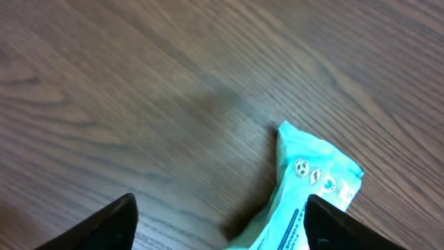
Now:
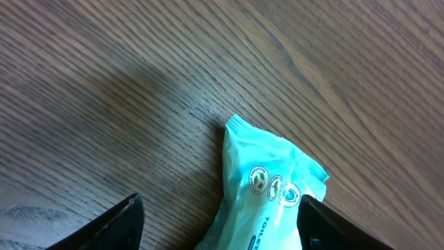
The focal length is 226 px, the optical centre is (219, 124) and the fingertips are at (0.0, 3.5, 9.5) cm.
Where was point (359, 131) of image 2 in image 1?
[404, 140]
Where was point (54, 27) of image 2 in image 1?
[174, 66]
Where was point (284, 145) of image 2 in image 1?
[326, 147]
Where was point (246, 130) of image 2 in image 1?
[294, 133]
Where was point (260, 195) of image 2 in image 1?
[302, 179]
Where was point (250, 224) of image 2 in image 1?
[293, 197]
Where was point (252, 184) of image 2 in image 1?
[296, 170]
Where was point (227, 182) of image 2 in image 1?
[278, 168]
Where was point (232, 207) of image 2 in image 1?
[281, 185]
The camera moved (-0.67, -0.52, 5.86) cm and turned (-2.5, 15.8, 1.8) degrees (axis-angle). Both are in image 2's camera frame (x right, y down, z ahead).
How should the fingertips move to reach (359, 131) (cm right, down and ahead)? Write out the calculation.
Same point in image 1: (404, 140)
Lens distortion: small
Corrected for the turn = (404, 140) rotated by (2.5, -15.8, -1.8) degrees = (317, 124)
Shift in x = 317 - 359 = -42 px
Pixels from centre = 317 - 219 = 98 px
Depth = (focal length * move right - pixels from centre * move ahead) / shift = (226 * (-0.67) - 98 * 5.86) / (-42) = (-151.42 - 574.28) / (-42) = -725.7 / (-42) = 17.3 cm
Right of the camera = (x - centre x) * depth / focal length = (359 - 219) * 17.3 / 226 = 10.7 cm
Down from the camera = (y - centre y) * depth / focal length = (131 - 124) * 17.3 / 226 = 0.5 cm
Offset = (right, down, depth) - fingertips = (10.7, 0.5, 17.3) - (0.0, 3.5, 9.5) = (10.7, -3.0, 7.8) cm
Between the fingers? no
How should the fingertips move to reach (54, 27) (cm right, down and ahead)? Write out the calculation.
Same point in image 1: (174, 66)
Lens distortion: small
Corrected for the turn = (174, 66) rotated by (2.5, -15.8, -1.8) degrees = (100, 51)
Shift in x = 100 - 54 = 46 px
Pixels from centre = 100 - 219 = -119 px
Depth = (focal length * move right - pixels from centre * move ahead) / shift = (226 * (-0.67) - (-119) * 5.86) / 46 = (-151.42 - (-697.34)) / 46 = 545.92 / 46 = 11.9 cm
Right of the camera = (x - centre x) * depth / focal length = (54 - 219) * 11.9 / 226 = -8.7 cm
Down from the camera = (y - centre y) * depth / focal length = (27 - 124) * 11.9 / 226 = -5.1 cm
Offset = (right, down, depth) - fingertips = (-8.7, -5.1, 11.9) - (0.0, 3.5, 9.5) = (-8.7, -8.6, 2.4) cm
Between the fingers? no
